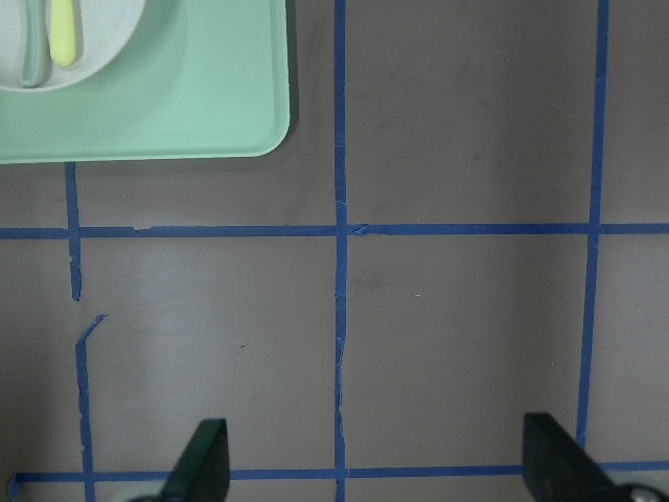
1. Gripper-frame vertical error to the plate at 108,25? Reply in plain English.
Shift 226mm up.
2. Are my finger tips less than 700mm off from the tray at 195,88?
yes
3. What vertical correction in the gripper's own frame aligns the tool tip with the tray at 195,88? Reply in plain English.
Move 174mm up.
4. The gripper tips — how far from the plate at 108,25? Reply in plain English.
Something like 418mm.
